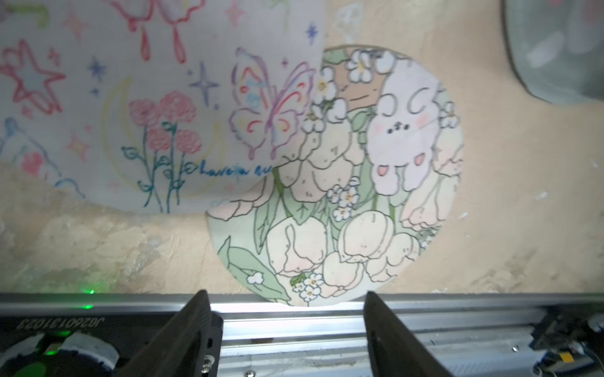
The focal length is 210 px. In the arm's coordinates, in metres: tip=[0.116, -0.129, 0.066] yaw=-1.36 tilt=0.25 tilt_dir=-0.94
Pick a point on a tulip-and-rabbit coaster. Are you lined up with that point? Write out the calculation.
Tulip-and-rabbit coaster: at (343, 195)
Going straight down, the gripper lands at: (277, 231)
Gap right in the image ≈ 0.047 m
Gap up in the image ≈ 0.021 m
Image right, in the arm's axes = (cos(yaw), sin(yaw)) = (cos(-1.36), sin(-1.36)) = (0.209, -0.978)
Image up, in the arm's axes = (-sin(yaw), cos(yaw)) = (0.978, 0.209)
Move = gap right * image right + gap up * image up = 0.047 * (0.209, -0.978) + 0.021 * (0.978, 0.209) = (0.030, -0.042) m
Target = tip + move = (0.116, -0.129) + (0.030, -0.042) = (0.146, -0.171) m
Distance to move = sqrt(0.030^2 + (-0.042)^2) = 0.052 m
Lined up (within 0.02 m)? 0.052 >= 0.02, so no
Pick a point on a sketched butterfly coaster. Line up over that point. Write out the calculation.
Sketched butterfly coaster: at (131, 97)
Going straight down, the gripper lands at: (277, 231)
Gap right in the image ≈ -0.069 m
Gap up in the image ≈ 0.081 m
Image right, in the arm's axes = (cos(yaw), sin(yaw)) = (cos(-1.36), sin(-1.36)) = (0.209, -0.978)
Image up, in the arm's axes = (-sin(yaw), cos(yaw)) = (0.978, 0.209)
Move = gap right * image right + gap up * image up = -0.069 * (0.209, -0.978) + 0.081 * (0.978, 0.209) = (0.065, 0.084) m
Target = tip + move = (0.116, -0.129) + (0.065, 0.084) = (0.181, -0.045) m
Distance to move = sqrt(0.065^2 + 0.084^2) = 0.106 m
Lined up before moving (within 0.02 m)? 0.106 >= 0.02, so no
